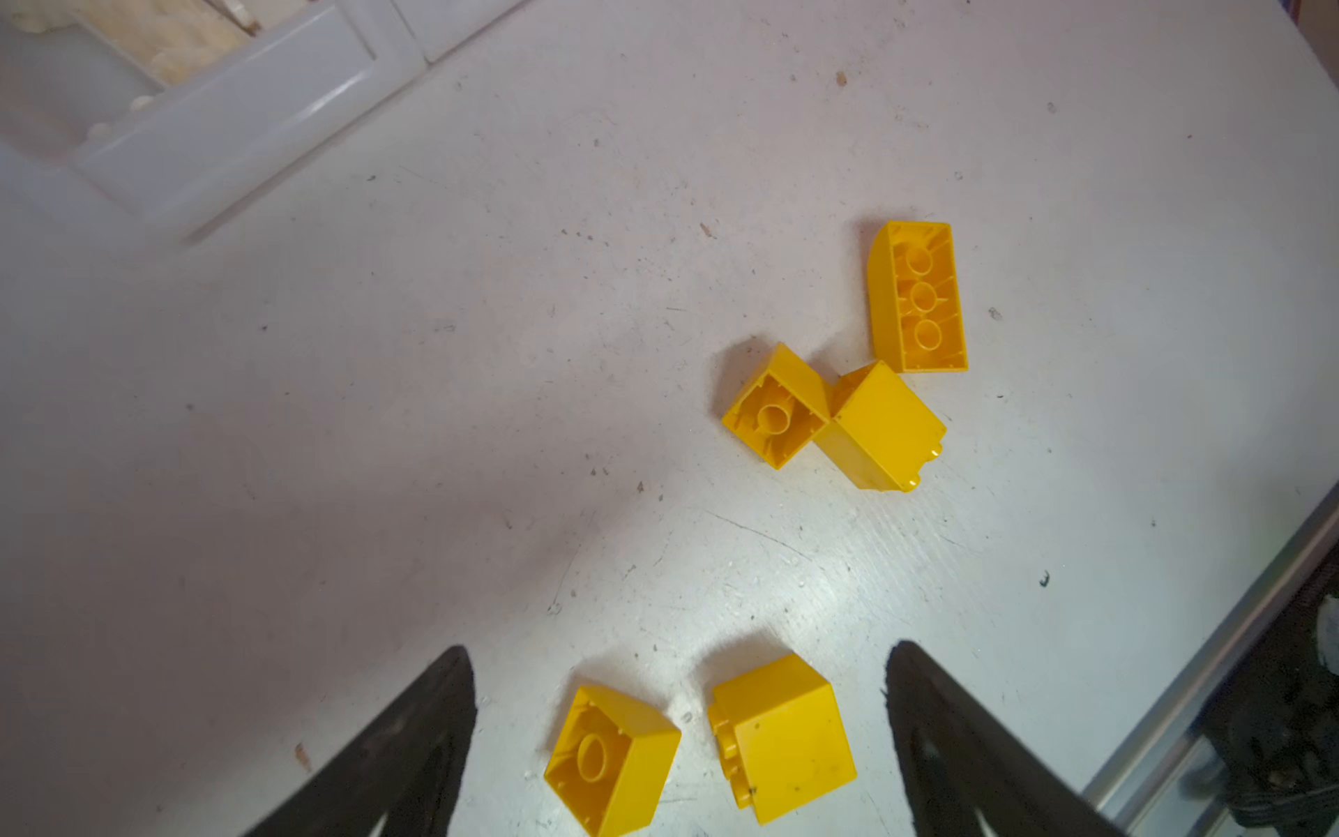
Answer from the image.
Operator: What is the distance between the camera and the square yellow brick at (774, 716)? Measure in metres.
Robot: Around 0.163 meters
Operator: The square yellow brick at (774, 716): how wide? Measure in metres.
Robot: Around 0.048 meters
